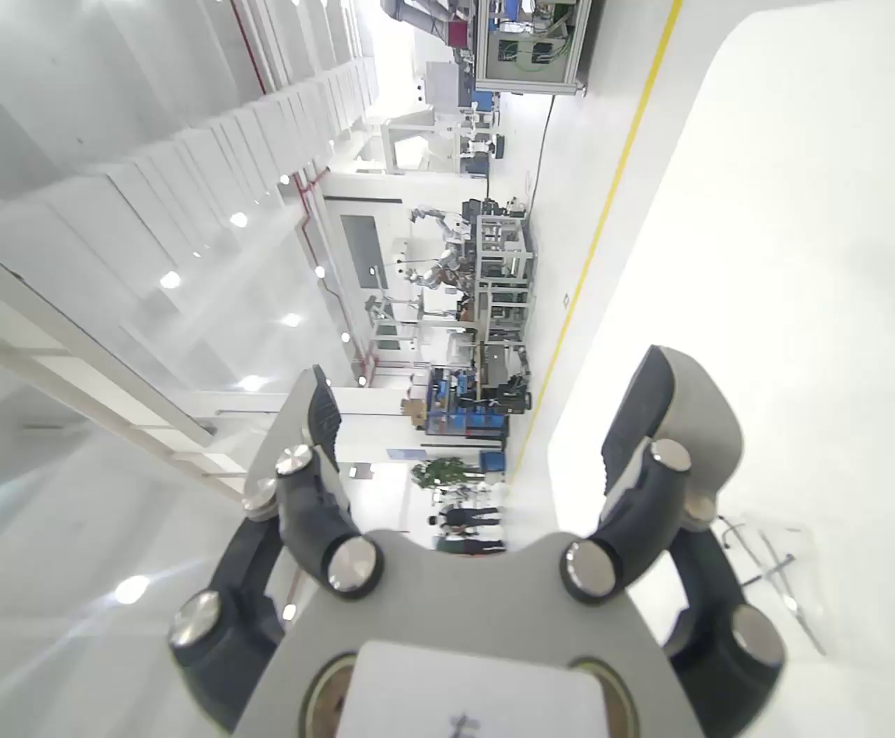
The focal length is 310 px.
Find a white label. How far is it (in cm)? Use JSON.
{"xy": [405, 690], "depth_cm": 4.4}
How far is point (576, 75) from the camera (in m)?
2.733
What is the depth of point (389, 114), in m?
6.123
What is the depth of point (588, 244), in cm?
261.0
